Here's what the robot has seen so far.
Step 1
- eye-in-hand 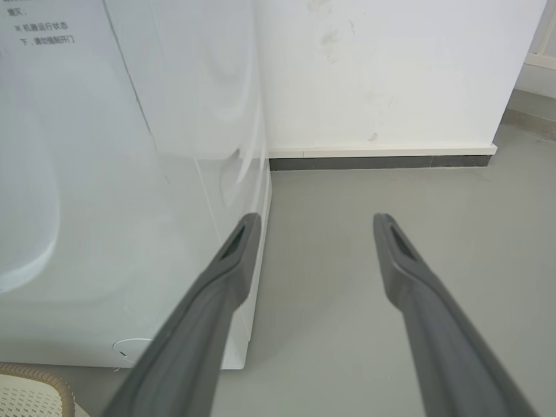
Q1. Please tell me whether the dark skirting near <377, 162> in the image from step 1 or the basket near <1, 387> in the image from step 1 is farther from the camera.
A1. dark skirting

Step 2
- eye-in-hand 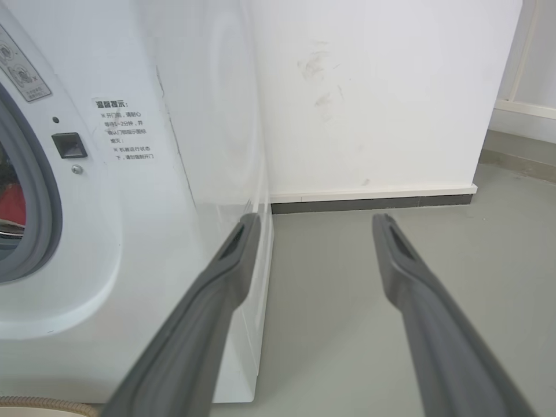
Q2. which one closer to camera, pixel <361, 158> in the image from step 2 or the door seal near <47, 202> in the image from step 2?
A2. door seal near <47, 202> in the image from step 2

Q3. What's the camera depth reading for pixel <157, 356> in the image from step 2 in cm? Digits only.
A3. 6.4

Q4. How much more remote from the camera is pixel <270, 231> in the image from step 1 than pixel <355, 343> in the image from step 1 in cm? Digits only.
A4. 24.0

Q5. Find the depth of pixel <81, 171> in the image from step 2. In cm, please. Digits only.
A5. 27.8

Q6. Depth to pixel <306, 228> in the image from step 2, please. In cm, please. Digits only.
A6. 92.4

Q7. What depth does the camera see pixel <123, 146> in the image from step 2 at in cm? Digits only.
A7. 24.0

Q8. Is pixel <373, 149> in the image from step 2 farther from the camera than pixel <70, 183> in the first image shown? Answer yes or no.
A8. yes

